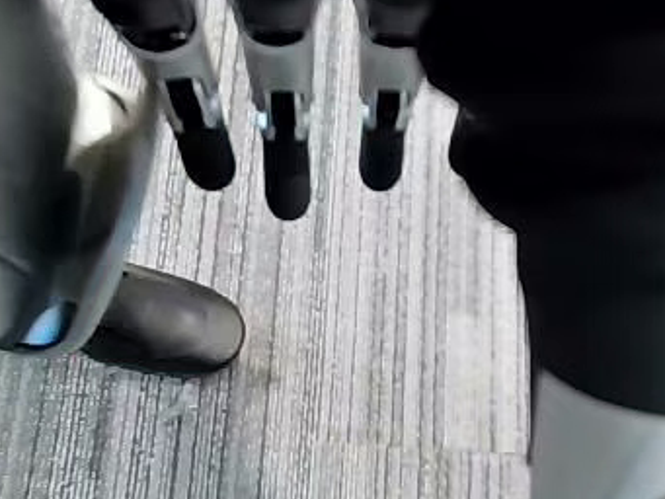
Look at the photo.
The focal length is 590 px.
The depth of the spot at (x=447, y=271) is 0.48 meters.
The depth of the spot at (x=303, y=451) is 0.41 meters.
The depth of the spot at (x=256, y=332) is 0.43 meters.
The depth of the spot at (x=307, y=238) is 0.46 meters.
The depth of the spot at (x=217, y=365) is 0.40 meters.
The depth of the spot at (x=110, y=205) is 0.14 meters.
